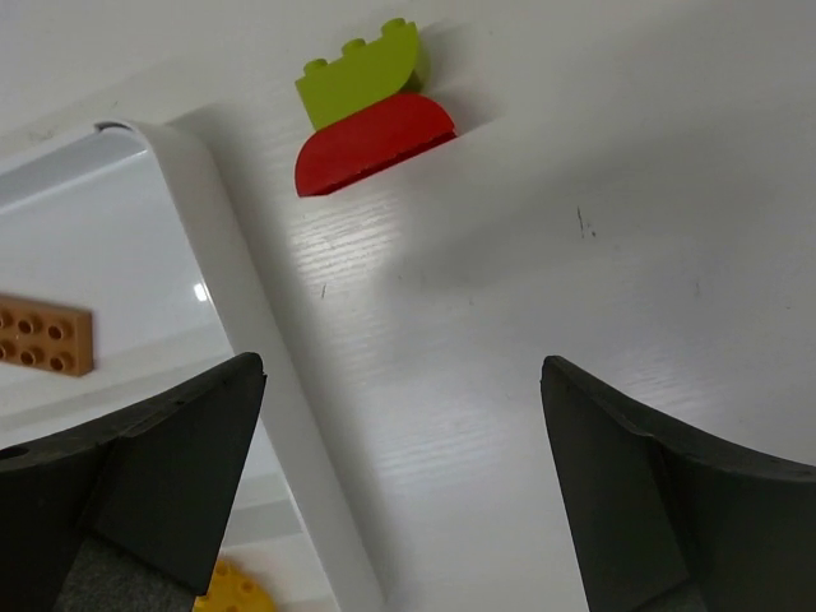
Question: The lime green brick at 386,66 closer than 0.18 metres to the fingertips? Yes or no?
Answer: Yes

